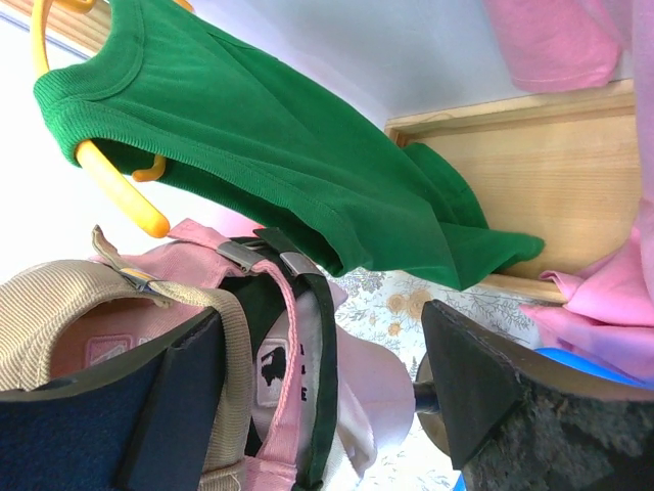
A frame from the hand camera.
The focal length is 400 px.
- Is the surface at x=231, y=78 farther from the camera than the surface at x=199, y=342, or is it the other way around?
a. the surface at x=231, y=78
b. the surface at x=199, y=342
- a.
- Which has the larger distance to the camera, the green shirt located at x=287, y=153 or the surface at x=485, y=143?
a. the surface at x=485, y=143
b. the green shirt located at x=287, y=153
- a.
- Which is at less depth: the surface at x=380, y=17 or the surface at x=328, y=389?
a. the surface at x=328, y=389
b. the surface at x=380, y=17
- a.
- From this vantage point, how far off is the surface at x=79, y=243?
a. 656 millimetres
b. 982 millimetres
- a.
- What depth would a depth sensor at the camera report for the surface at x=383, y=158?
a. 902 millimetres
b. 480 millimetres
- b.
